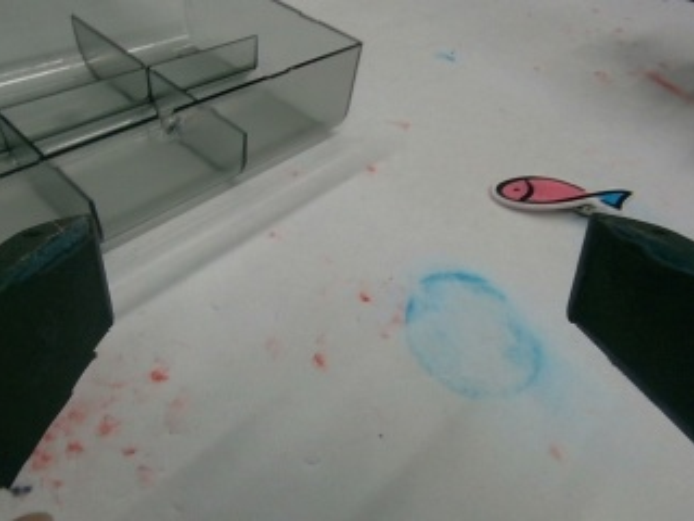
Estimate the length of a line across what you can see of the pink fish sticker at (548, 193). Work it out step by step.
Actual size: about 5.9 cm
Edge pixels: (491, 191), (627, 196)
Size in the image = sqrt((627 - 491)^2 + (196 - 191)^2) = 136 px
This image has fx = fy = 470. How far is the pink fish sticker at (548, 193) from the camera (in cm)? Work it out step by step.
Distance = focal length * actual size / size in the image = 470 * 5.9 / 136 = 20.4 cm
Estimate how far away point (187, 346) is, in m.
0.139
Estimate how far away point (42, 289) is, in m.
0.065
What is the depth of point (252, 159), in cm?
18.7
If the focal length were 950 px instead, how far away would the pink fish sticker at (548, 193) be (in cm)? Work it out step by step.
Distance = focal length * actual size / size in the image = 950 * 5.9 / 136 = 41.2 cm
